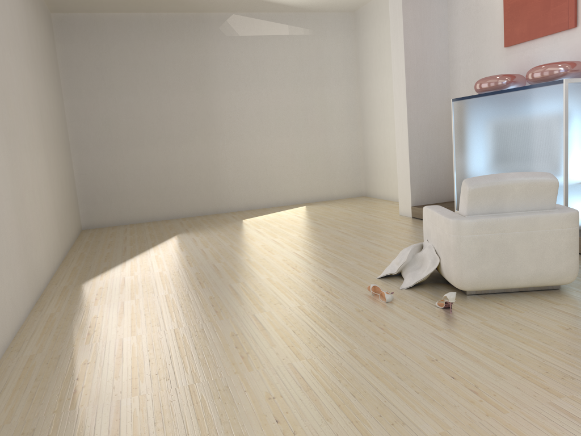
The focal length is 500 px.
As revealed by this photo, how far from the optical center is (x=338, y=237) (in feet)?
20.3

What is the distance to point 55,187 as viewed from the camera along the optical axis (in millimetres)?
6296

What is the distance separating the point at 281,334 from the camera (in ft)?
10.5

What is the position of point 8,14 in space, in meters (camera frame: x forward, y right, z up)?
(4.79, -2.68, 1.94)

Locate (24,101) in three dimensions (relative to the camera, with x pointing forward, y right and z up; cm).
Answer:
(499, -264, 115)

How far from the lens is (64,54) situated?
27.2 feet

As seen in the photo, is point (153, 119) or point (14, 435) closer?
point (14, 435)

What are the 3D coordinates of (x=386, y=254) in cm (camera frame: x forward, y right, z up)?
(513, 98, -37)

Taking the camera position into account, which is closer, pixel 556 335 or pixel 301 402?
pixel 301 402

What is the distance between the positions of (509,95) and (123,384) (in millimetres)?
4503

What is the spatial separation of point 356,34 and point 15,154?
23.6 feet

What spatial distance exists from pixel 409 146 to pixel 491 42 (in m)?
1.64

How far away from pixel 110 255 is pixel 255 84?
14.9ft

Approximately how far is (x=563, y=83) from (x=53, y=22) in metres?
7.57

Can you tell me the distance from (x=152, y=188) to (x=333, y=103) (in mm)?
3806

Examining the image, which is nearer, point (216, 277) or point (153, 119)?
point (216, 277)

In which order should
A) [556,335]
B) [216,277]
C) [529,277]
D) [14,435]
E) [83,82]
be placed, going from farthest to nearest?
1. [83,82]
2. [216,277]
3. [529,277]
4. [556,335]
5. [14,435]

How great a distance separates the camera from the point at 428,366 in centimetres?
260

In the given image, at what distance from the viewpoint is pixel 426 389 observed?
7.79 feet

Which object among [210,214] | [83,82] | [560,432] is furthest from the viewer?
[210,214]

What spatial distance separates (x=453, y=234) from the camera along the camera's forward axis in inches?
139

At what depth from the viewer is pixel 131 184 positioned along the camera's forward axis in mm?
8854

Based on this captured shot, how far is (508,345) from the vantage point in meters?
2.77
